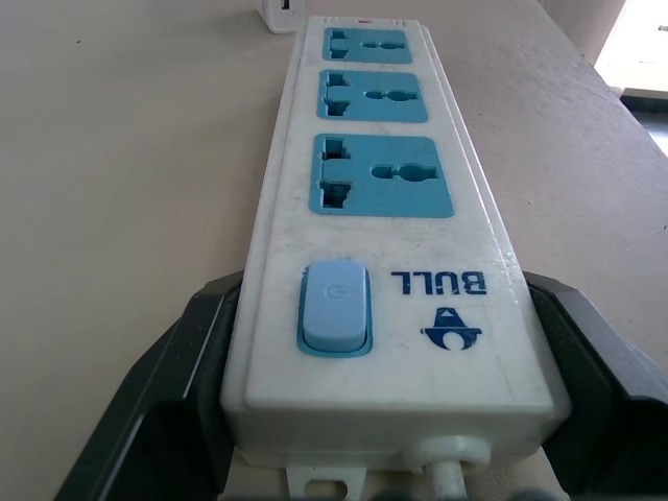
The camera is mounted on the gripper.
* **distance camera to the spot at [333, 324]:** 6.9 centimeters
* **the spot at [331, 203] camera range:** 10.2 centimeters
* **range to the spot at [438, 68]:** 14.8 centimeters
* **nearer item, the spot at [615, 291] vs the spot at [401, 474]:** the spot at [401, 474]
* **the spot at [448, 480] depth:** 6.8 centimeters
* **3D dist the spot at [438, 68] to the spot at [249, 265]:** 11.0 centimeters
